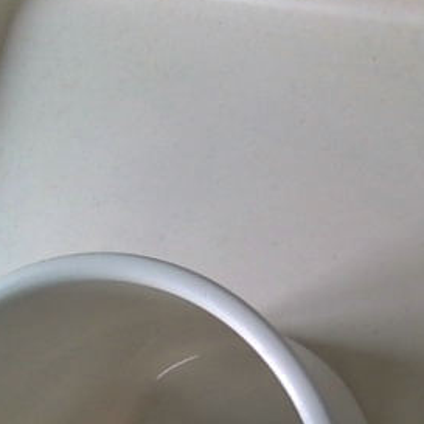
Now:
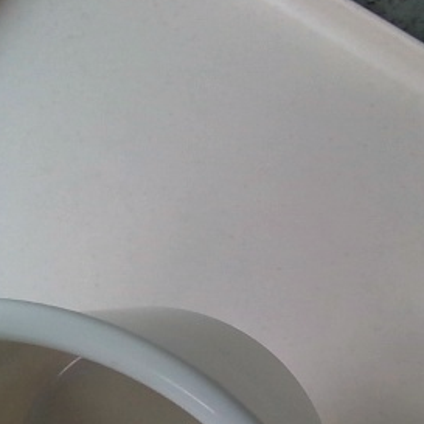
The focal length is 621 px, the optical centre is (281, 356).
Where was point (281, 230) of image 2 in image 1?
[324, 216]
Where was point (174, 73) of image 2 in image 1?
[166, 104]
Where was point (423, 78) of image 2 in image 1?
[419, 6]
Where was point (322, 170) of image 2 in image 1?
[345, 139]
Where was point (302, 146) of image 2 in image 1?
[316, 124]
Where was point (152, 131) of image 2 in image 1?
[162, 167]
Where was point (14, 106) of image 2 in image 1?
[26, 194]
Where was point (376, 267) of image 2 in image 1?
out of view
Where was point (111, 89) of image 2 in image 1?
[110, 143]
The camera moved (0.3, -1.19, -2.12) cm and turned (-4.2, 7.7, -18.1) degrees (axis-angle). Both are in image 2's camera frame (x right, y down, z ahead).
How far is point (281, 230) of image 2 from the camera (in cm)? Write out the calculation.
Match in image 1: (324, 216)
Lens distortion: small
Corrected for the turn = (324, 216) rotated by (4.2, -7.7, 18.1) degrees = (291, 176)
Shift in y = 176 − 230 = -54 px
Pixels from centre = 176 − 356 = -180 px
Depth = (focal length × move down − pixels from centre × move ahead) / shift = (621 × (-1.19) − (-180) × (-2.12)) / (-54) = (-738.99 − 381.6) / (-54) = -1120.59 / (-54) = 20.8 cm
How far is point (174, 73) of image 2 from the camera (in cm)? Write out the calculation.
Match in image 1: (166, 104)
Lens distortion: small
Corrected for the turn = (166, 104) rotated by (4.2, -7.7, 18.1) degrees = (171, 4)
Shift in y = 4 − 73 = -69 px
Pixels from centre = 4 − 356 = -352 px
Depth = (focal length × move down − pixels from centre × move ahead) / shift = (621 × (-1.19) − (-352) × (-2.12)) / (-69) = (-738.99 − 746.24) / (-69) = -1485.23 / (-69) = 21.5 cm
